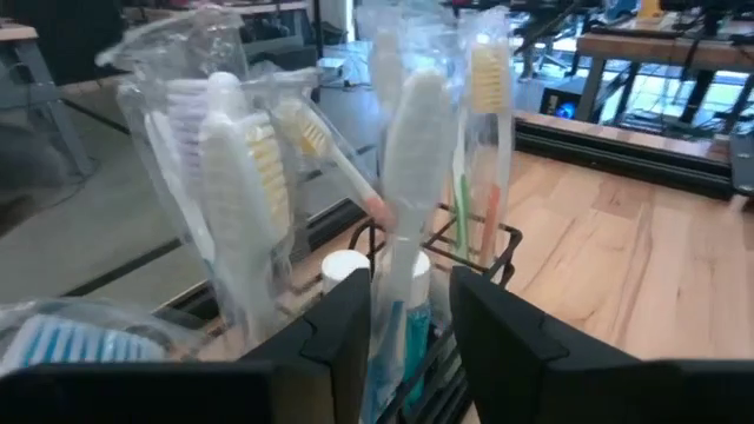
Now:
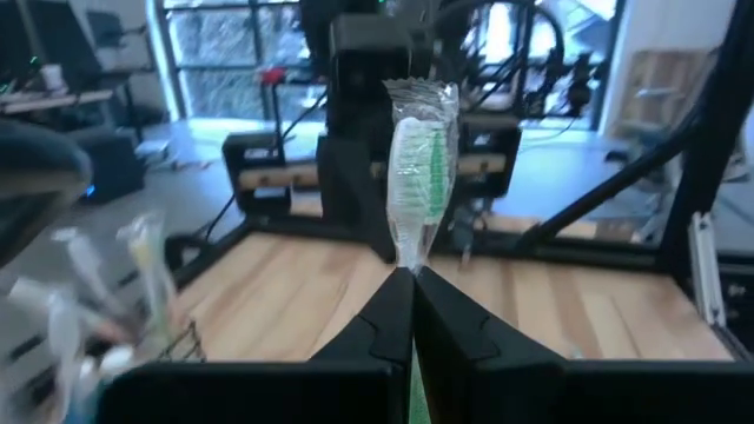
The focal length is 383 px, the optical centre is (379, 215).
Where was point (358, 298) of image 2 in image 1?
[679, 260]
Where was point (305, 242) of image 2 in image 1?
[557, 163]
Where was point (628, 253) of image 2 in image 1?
out of view
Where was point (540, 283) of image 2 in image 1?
out of view
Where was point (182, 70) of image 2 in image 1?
out of view
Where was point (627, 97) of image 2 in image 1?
out of view
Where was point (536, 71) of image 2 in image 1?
out of view
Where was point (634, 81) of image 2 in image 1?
out of view
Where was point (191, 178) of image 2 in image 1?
[360, 98]
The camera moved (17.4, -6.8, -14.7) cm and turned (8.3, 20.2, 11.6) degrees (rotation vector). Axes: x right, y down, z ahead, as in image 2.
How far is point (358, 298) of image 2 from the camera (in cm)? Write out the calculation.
Match in image 1: (679, 260)
Lens distortion: small
Corrected for the turn = (679, 260) rotated by (-8.3, -20.2, -11.6) degrees = (513, 265)
Disparity in x = 513 - 358 = 155 px
Pixels from centre = 513 - 379 = 134 px
Depth = (focal length · move right - pixels from centre · move ahead) / disparity = (383 · 17.4 - 134 · (-14.7)) / 155 = (6664.2 - (-1969.8)) / 155 = 8634 / 155 = 55.7 cm
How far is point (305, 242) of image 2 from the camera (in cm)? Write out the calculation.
Match in image 1: (557, 163)
Lens distortion: small
Corrected for the turn = (557, 163) rotated by (-8.3, -20.2, -11.6) degrees = (403, 203)
Disparity in x = 403 - 305 = 98 px
Pixels from centre = 403 - 379 = 24 px
Depth = (focal length · move right - pixels from centre · move ahead) / disparity = (383 · 17.4 - 24 · (-14.7)) / 98 = (6664.2 - (-352.8)) / 98 = 7017 / 98 = 71.6 cm
